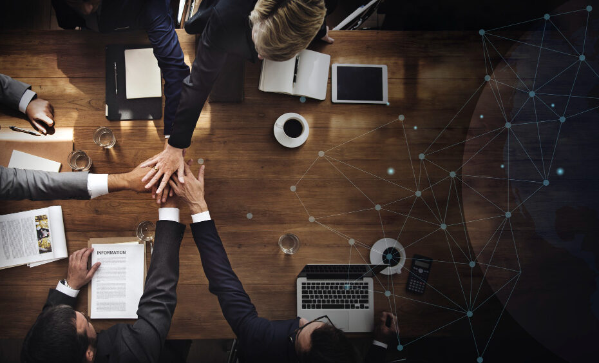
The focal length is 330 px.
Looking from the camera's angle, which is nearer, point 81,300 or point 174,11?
point 81,300

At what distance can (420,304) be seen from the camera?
1.44 m

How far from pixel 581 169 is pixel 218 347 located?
203cm

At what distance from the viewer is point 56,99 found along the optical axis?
1.48 metres

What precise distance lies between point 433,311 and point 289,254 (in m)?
0.67

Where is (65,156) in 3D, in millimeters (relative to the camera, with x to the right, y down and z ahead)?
(-1020, -107, 1456)

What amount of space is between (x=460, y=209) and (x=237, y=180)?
987mm

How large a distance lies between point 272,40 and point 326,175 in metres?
0.60

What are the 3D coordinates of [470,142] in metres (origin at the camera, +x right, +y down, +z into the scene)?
(0.76, -0.17, 1.48)

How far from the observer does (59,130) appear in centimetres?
147

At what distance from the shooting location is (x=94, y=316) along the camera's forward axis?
1.40 meters

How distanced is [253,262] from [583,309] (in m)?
1.30

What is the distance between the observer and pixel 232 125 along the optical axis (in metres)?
1.48

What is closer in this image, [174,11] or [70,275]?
[70,275]

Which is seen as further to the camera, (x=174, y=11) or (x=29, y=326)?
(x=174, y=11)

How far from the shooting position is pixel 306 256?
146 cm

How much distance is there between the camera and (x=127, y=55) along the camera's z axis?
4.83 feet

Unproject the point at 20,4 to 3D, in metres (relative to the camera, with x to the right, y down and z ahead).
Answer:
(-1.81, -1.14, 2.16)

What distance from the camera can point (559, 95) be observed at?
4.48 feet

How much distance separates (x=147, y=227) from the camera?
4.73 feet

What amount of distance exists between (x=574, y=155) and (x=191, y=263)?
166cm
